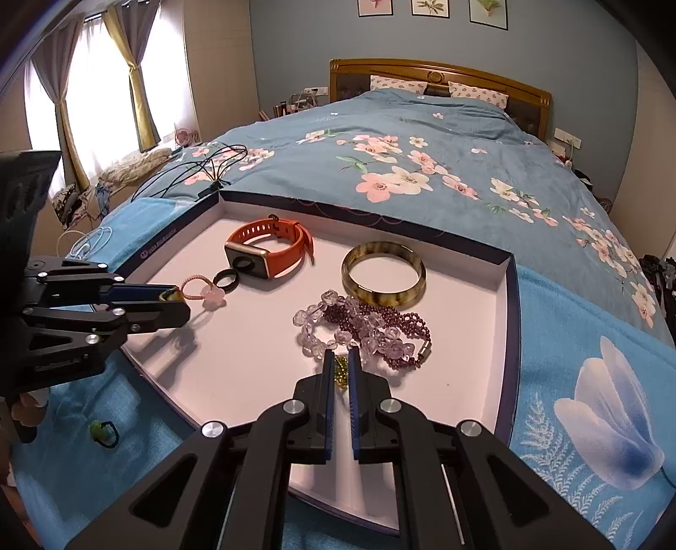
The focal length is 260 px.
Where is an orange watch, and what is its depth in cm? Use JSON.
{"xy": [259, 262], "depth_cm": 18.2}
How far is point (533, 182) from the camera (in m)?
0.61
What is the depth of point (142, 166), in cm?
143.3
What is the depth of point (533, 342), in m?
0.14
